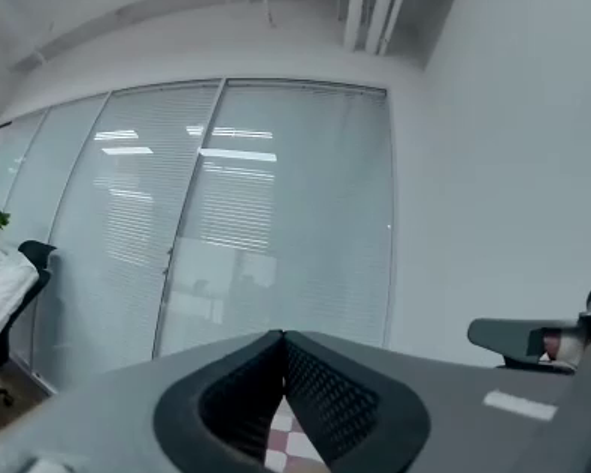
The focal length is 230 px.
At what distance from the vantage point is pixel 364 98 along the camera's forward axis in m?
1.26

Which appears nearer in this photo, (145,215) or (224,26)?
(145,215)

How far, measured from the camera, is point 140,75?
1.37 meters

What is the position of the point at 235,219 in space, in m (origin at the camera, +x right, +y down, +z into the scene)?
(-0.297, -0.081, 1.097)

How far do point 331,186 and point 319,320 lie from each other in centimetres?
64.5

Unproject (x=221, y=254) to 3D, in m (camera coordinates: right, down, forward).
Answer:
(-0.353, 0.089, 1.059)

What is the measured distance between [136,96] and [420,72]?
212.0 cm

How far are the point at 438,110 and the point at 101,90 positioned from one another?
2.63 meters

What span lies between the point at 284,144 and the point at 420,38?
1.47 m

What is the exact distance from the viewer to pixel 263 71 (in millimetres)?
1306

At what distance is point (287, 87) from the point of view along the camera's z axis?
129.1cm

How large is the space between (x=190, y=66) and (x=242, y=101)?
0.63m

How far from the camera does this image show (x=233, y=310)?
99.9 centimetres

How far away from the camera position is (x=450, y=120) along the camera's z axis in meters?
1.04

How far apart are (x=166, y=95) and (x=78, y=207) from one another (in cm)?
99.6

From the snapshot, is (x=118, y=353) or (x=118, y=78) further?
(x=118, y=78)

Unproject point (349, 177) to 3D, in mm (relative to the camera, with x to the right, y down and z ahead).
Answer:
(280, -301, 1134)

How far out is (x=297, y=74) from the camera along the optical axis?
1.29 metres

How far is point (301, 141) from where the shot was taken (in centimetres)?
119.0

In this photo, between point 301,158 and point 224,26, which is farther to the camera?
point 224,26

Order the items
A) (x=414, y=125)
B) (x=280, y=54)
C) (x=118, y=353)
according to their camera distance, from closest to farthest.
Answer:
(x=118, y=353), (x=414, y=125), (x=280, y=54)

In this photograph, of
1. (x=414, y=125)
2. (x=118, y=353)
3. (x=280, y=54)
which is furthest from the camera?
(x=280, y=54)

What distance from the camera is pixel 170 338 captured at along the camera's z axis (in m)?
0.97
